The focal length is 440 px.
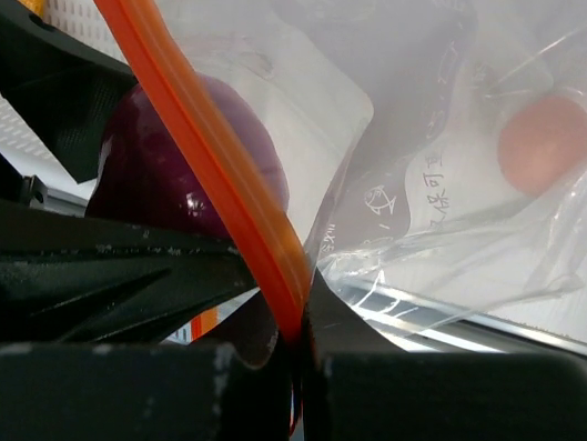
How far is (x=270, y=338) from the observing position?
0.081 metres

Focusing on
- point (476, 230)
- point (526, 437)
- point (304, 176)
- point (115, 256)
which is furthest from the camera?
point (304, 176)

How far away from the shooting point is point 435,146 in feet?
1.022

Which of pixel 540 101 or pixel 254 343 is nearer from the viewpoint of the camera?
pixel 254 343

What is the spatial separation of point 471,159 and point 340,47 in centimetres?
12.3

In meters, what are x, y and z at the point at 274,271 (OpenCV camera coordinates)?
(-0.004, 0.011, 0.092)

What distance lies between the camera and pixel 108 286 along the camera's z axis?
112mm

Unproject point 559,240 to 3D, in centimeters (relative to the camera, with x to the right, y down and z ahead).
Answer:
(18.9, 1.4, 30.3)

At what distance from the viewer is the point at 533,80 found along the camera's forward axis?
0.904ft

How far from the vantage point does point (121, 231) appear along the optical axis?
11.0 centimetres

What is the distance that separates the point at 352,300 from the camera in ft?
1.253

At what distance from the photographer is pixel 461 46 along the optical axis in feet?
0.939

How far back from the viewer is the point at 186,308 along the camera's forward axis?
127 millimetres

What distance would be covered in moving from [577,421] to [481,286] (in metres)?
0.335

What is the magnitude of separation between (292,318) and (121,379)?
61mm

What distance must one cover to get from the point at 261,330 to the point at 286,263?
17mm

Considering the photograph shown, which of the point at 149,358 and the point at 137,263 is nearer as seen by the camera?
the point at 149,358

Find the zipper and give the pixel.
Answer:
(199, 136)
